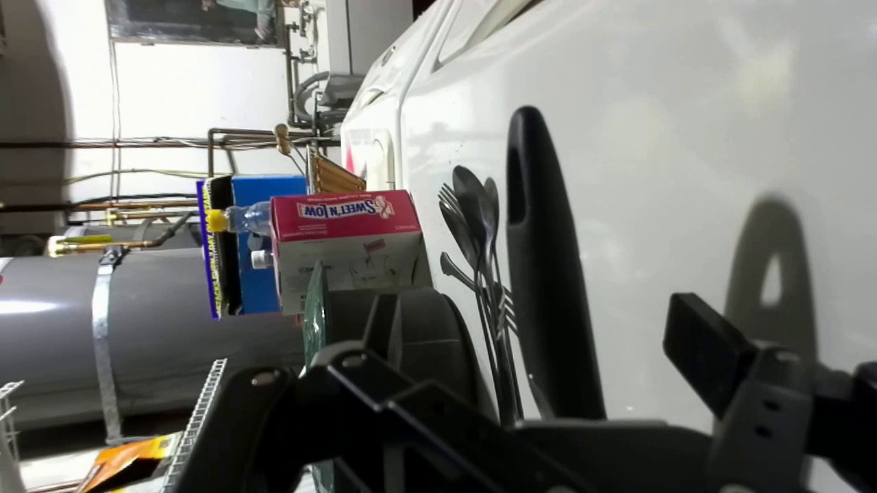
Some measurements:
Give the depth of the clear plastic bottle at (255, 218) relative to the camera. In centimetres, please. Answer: 81.0cm
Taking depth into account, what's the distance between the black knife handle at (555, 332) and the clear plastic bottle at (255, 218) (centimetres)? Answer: 73.6cm
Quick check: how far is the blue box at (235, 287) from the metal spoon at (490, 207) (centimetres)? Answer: 84.6cm
